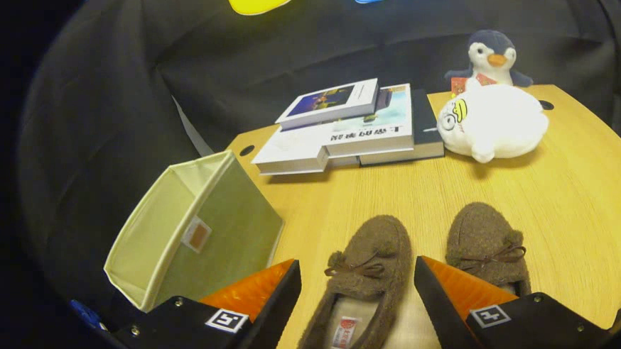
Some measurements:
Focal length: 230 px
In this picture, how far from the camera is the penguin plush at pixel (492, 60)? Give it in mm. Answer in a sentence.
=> The camera is separated from the penguin plush at pixel (492, 60) by 277 millimetres.
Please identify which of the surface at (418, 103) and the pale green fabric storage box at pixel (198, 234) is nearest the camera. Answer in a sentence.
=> The surface at (418, 103) and the pale green fabric storage box at pixel (198, 234) differ in depth, and the closer of them is the pale green fabric storage box at pixel (198, 234).
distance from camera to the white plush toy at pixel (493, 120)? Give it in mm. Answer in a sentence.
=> Looking through the camera, the white plush toy at pixel (493, 120) is about 256 millimetres away.
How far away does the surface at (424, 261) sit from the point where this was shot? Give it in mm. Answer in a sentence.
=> Along the camera's viewing axis, the surface at (424, 261) is 126 millimetres out.
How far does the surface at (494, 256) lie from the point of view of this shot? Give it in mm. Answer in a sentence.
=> In camera coordinates, the surface at (494, 256) has a depth of 147 millimetres.
